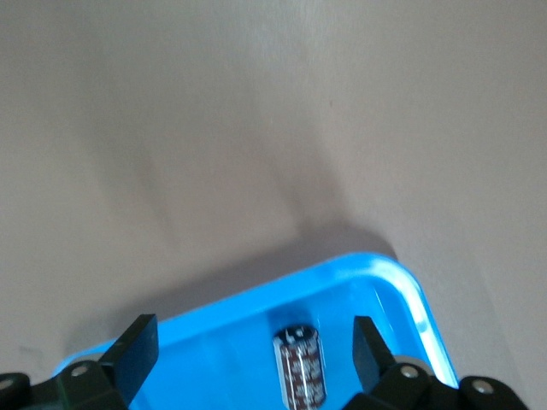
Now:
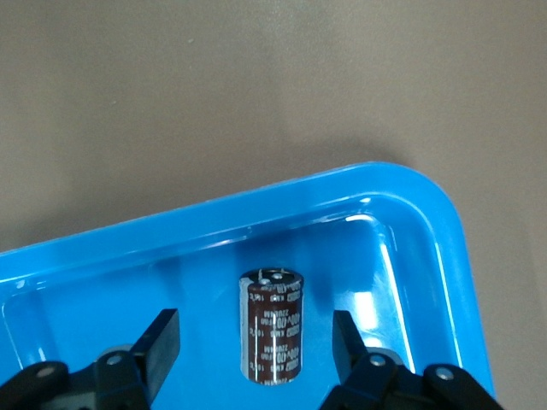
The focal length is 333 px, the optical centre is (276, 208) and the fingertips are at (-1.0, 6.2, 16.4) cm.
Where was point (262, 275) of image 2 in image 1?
[288, 333]
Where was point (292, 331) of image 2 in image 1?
[315, 374]
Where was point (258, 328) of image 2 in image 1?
[291, 375]
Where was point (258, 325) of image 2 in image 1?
[291, 372]
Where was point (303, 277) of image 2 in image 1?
[318, 332]
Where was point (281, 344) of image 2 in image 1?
[309, 384]
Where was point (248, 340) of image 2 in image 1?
[285, 384]
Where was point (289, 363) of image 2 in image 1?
[316, 396]
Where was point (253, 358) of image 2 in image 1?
[291, 395]
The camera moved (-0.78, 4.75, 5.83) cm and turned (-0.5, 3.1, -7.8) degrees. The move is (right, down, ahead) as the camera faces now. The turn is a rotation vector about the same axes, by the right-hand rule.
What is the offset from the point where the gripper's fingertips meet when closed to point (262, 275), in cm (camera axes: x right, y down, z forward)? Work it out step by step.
In image 1: (288, 333)
Lens distortion: small
Without the rotation = (288, 333) rotated by (0.5, -3.1, 7.8) degrees = (253, 329)
Disparity in y = 329 - 275 = 54 px
Pixels from centre = 329 - 208 = 121 px
Depth = (focal length × move down - pixels from centre × move ahead) / disparity = (333 × 4.75 - 121 × 5.83) / 54 = (1581.75 - 705.43) / 54 = 876.32 / 54 = 16.2 cm
Right of the camera = (x - centre x) × depth / focal length = (262 - 276) × 16.2 / 333 = -0.7 cm
Down from the camera = (y - centre y) × depth / focal length = (275 - 208) × 16.2 / 333 = 3.3 cm
From the fingertips = (right, down, depth) - fingertips = (-0.7, 3.3, 16.2) - (-1.0, 6.2, 16.4) = (0.3, -2.9, -0.2) cm
Between the fingers? no
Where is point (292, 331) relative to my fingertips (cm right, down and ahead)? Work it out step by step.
In image 1: (315, 374)
Lens distortion: small
Without the rotation = (315, 374) rotated by (0.5, -3.1, 7.8) degrees = (274, 372)
Disparity in y = 372 - 331 = 41 px
Pixels from centre = 372 - 208 = 164 px
Depth = (focal length × move down - pixels from centre × move ahead) / disparity = (333 × 4.75 - 164 × 5.83) / 41 = (1581.75 - 956.12) / 41 = 625.63 / 41 = 15.3 cm
Right of the camera = (x - centre x) × depth / focal length = (292 - 276) × 15.3 / 333 = 0.7 cm
Down from the camera = (y - centre y) × depth / focal length = (331 - 208) × 15.3 / 333 = 5.7 cm
From the fingertips = (right, down, depth) - fingertips = (0.7, 5.7, 15.3) - (-1.0, 6.2, 16.4) = (1.7, -0.5, -1.1) cm
Between the fingers? yes
